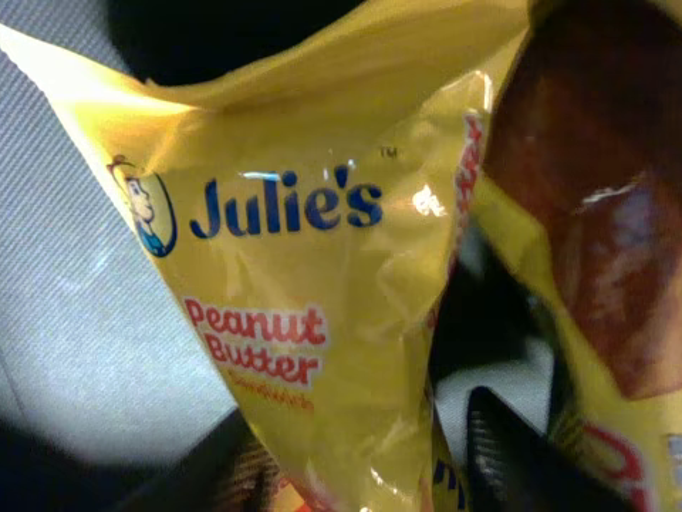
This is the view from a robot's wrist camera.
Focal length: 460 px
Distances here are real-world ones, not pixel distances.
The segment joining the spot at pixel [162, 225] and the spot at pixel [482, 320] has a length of 7 centimeters.
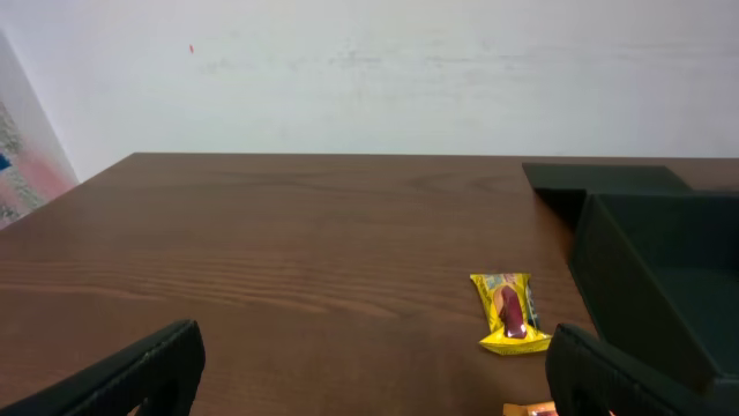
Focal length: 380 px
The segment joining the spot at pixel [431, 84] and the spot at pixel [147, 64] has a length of 49 centimeters.
